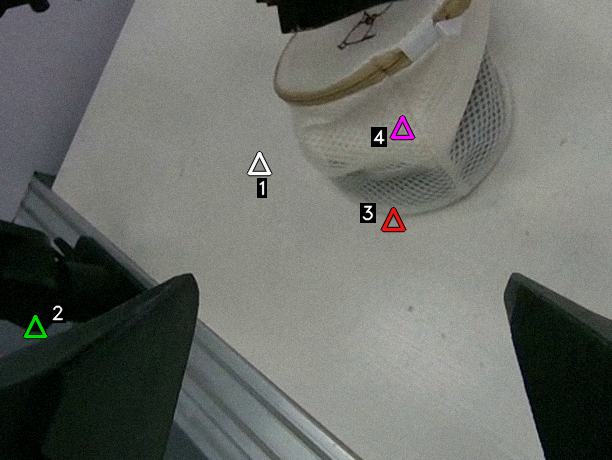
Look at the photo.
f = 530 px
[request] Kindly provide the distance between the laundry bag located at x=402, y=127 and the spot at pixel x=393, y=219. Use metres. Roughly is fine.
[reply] Straight line: 0.11 m.
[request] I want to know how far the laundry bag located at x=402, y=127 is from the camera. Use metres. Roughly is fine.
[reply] Approximately 0.32 m.
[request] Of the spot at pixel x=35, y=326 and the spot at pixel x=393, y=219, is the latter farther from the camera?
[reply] no
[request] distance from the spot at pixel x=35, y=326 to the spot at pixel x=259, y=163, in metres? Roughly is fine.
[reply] They're about 0.27 m apart.
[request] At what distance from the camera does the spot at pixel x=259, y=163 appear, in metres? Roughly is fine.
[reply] Estimated at 0.52 m.
